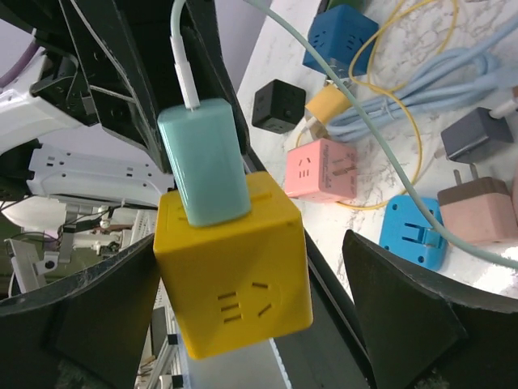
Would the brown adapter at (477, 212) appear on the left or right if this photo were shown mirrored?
left
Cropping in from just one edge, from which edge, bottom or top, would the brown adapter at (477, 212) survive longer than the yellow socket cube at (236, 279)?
bottom
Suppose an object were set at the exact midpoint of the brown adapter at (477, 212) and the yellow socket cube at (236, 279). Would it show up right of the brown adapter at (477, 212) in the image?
no
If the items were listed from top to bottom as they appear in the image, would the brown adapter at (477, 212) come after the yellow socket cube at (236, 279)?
no
